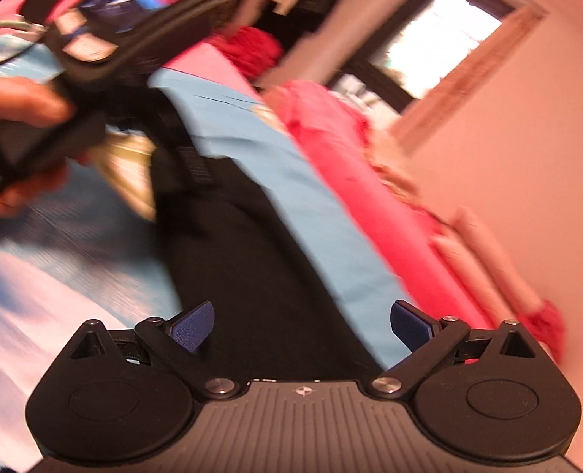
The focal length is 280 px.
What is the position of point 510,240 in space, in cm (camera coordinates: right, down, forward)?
(109.7, 2.1, 112.8)

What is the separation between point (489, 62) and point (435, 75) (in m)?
0.52

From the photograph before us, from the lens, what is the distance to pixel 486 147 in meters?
1.18

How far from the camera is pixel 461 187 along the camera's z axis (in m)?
1.28

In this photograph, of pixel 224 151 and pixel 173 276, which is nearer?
pixel 173 276

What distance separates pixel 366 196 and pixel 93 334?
885 mm

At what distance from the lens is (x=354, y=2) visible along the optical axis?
1527mm

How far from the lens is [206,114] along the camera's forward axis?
399mm

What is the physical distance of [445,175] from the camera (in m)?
1.33

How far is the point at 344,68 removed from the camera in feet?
6.18

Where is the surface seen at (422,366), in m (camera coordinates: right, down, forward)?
(0.034, 0.034, 0.063)

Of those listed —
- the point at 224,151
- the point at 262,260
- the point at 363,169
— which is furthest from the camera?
the point at 363,169

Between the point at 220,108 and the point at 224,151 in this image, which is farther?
the point at 220,108

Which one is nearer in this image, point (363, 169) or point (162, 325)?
point (162, 325)

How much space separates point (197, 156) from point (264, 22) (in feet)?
7.37

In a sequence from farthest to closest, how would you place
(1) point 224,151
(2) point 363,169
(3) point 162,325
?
(2) point 363,169
(1) point 224,151
(3) point 162,325

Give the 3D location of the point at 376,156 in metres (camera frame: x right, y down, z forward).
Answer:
(0.351, -0.332, 1.112)

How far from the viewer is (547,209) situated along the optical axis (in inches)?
39.23

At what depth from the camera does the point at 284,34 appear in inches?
69.67

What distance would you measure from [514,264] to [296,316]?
140.8 cm

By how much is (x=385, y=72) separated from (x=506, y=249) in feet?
4.82

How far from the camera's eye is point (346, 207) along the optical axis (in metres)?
0.90

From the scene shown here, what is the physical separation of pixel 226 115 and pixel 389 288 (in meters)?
0.38
